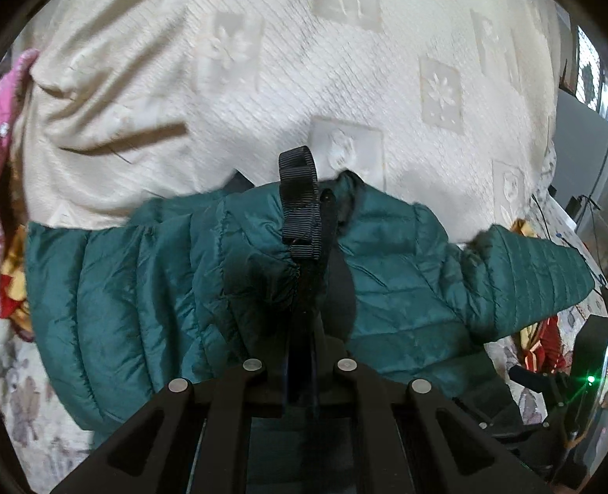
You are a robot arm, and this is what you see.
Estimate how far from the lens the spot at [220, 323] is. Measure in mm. The depth is 134mm.
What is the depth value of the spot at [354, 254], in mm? 295mm or so.
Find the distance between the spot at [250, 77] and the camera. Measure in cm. That's 23.4cm.
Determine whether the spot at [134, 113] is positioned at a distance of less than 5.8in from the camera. no
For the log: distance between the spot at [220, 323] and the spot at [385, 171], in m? Straight line: 0.293m.
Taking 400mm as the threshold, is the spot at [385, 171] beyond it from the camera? no
